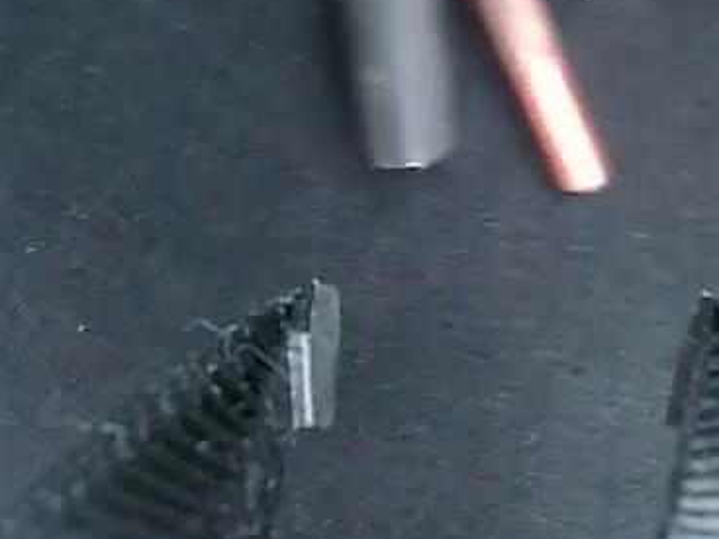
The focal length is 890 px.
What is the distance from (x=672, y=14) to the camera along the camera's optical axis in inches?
5.98

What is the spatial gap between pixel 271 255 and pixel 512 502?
0.289 feet

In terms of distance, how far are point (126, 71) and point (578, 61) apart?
0.277 feet

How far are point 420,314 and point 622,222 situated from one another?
47mm

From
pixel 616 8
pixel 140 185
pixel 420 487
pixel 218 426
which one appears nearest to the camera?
pixel 218 426

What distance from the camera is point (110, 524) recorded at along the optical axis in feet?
0.296

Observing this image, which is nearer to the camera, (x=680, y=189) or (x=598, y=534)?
(x=680, y=189)

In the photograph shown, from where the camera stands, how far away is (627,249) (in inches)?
7.15

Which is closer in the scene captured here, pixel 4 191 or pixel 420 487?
pixel 4 191

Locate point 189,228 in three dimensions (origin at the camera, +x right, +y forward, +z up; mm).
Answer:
(-36, 186, 9)

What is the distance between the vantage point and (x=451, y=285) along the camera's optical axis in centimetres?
19.0

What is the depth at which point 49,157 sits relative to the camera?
0.179 m

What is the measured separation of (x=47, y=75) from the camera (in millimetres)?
169

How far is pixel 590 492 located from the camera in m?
0.220

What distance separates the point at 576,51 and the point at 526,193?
0.104 ft

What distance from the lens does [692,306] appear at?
188 millimetres

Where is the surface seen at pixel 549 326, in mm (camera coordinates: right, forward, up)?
(41, 194, -12)

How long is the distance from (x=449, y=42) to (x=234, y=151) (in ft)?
0.159

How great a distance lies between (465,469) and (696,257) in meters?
0.076

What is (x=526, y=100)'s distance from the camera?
154mm

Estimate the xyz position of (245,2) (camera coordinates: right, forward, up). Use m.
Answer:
(-0.021, 0.158, 0.048)

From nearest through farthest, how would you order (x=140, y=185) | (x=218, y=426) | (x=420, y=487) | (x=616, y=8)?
(x=218, y=426)
(x=616, y=8)
(x=140, y=185)
(x=420, y=487)
